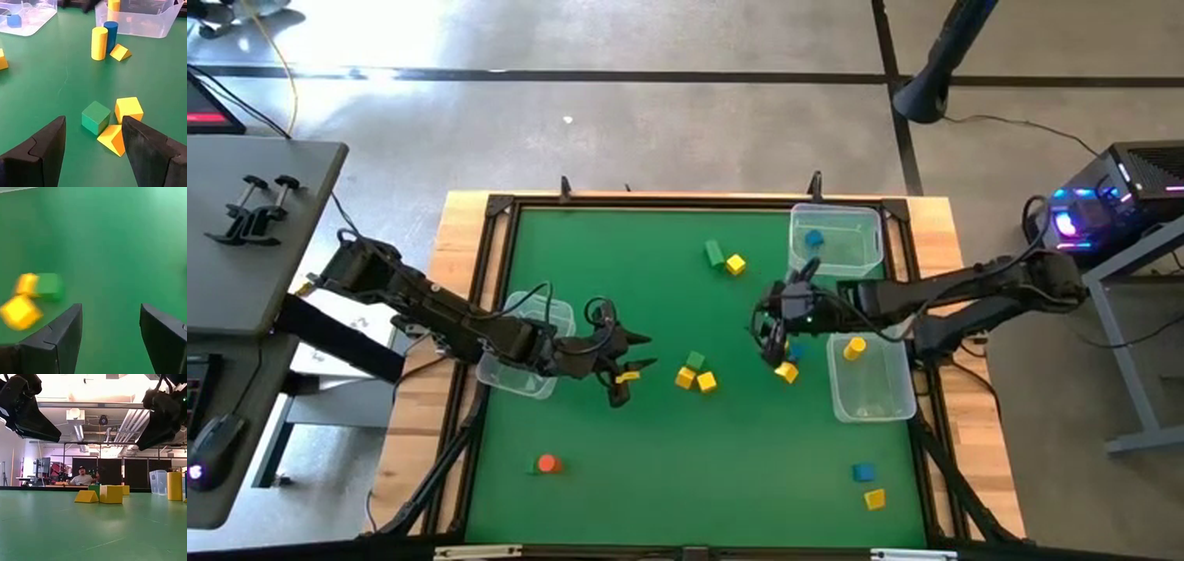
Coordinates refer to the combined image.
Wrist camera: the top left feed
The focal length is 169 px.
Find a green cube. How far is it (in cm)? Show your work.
Pixel: (95, 117)
Opposite edges: (87, 129), (104, 106)
Size in pixels = √((104 − 87)² + (129 − 106)²) = 29 px
Real size ≈ 4.2 cm
Distance = focal length × real size / size in pixels = 169 × 4.2 / 29 = 24.5 cm
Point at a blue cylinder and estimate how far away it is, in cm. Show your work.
Pixel: (110, 31)
Opposite edges: (110, 21), (110, 51)
Size in pixels = 51 − 21 = 30 px
Real size ≈ 6.1 cm
Distance = focal length × real size / size in pixels = 169 × 6.1 / 30 = 34.4 cm
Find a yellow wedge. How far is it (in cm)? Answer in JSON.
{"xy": [112, 139], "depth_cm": 21.4}
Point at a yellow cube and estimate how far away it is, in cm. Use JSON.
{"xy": [128, 108], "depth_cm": 23.2}
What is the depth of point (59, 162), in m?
0.086
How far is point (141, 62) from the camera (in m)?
0.352
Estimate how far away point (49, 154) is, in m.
0.066
